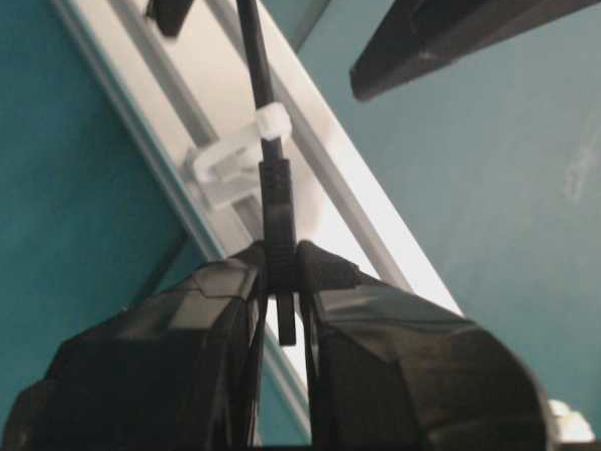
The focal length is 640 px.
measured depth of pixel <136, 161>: 22.8 cm
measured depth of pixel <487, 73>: 27.3 cm
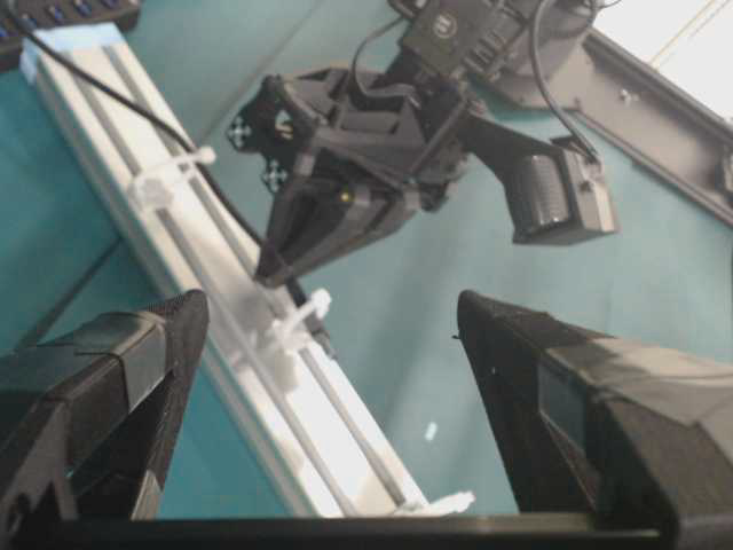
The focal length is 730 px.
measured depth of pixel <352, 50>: 61.8 cm
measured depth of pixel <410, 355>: 47.6 cm
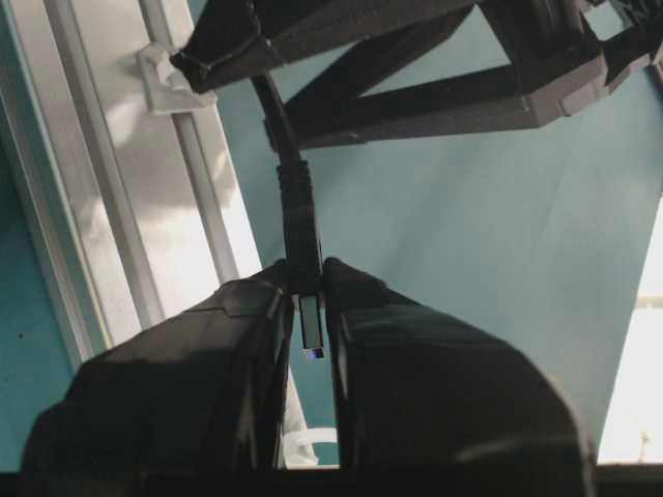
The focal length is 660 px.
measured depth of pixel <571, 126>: 44.9 cm
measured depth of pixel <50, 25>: 17.9 cm
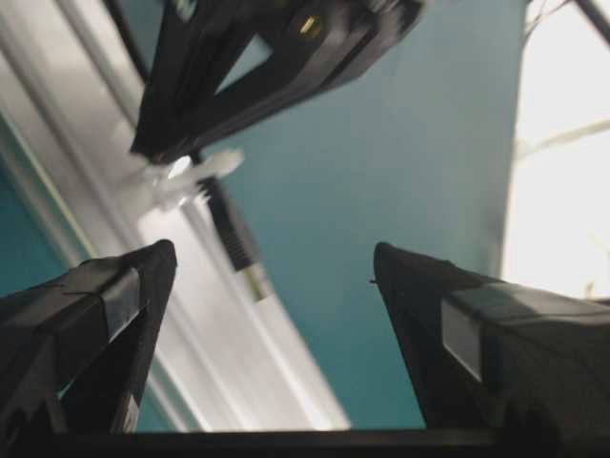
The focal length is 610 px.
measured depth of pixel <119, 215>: 22.5 cm
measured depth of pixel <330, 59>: 16.5 cm
